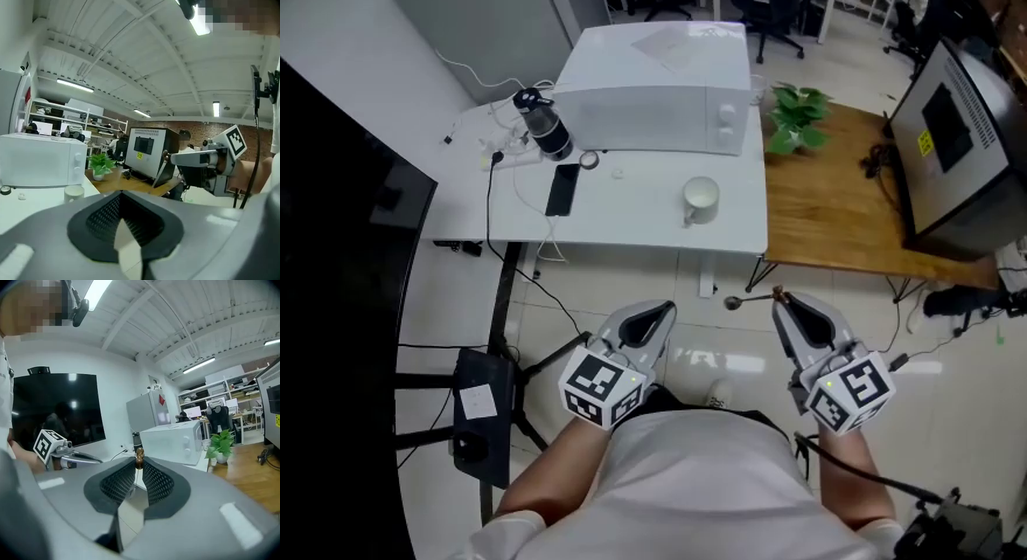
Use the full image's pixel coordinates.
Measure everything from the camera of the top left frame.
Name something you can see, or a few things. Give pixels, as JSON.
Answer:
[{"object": "spoon", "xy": [161, 170]}]

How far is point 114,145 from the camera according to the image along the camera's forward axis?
10.044ft

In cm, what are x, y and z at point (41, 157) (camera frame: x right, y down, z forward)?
(-44.8, 8.0, 29.1)

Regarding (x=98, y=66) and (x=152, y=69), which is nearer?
(x=98, y=66)

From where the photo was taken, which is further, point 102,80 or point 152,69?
point 102,80

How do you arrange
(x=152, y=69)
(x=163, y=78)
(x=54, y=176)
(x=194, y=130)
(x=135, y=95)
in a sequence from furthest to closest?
1. (x=194, y=130)
2. (x=135, y=95)
3. (x=163, y=78)
4. (x=152, y=69)
5. (x=54, y=176)

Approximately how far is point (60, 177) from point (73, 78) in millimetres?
3712

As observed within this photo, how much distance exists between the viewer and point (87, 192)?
423mm

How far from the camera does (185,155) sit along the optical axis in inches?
8.19

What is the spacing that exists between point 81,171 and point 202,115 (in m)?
4.998

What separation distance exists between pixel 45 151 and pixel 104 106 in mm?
4340

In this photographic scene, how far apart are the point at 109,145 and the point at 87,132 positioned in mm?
879

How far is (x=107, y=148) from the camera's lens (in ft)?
10.443

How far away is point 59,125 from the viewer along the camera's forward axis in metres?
3.241

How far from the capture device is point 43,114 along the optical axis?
200.8 centimetres

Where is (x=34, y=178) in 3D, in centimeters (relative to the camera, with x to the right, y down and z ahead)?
(-49.1, 18.2, 26.1)

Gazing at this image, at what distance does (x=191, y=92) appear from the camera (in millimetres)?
2977

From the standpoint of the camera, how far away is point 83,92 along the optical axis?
331.4 centimetres
